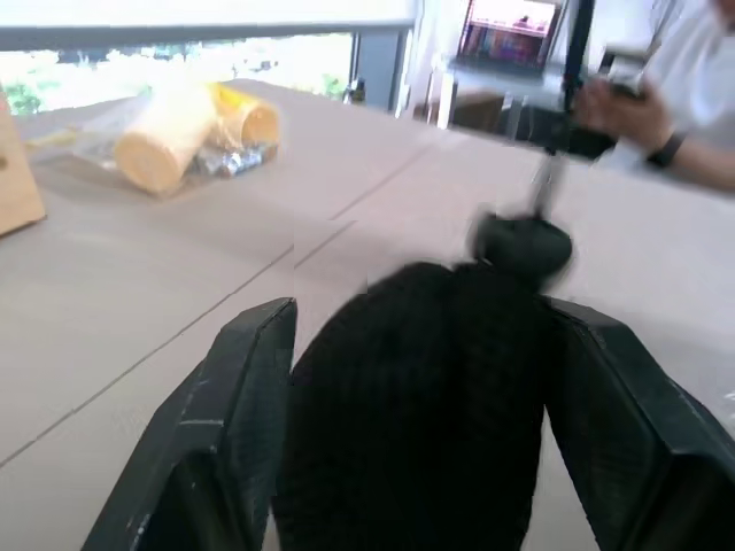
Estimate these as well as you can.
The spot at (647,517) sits 6.2 cm from the camera.
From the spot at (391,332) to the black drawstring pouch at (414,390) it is 1.2 cm.
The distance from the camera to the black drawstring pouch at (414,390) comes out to 7.9 cm.
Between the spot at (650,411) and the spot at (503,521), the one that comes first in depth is the spot at (650,411).
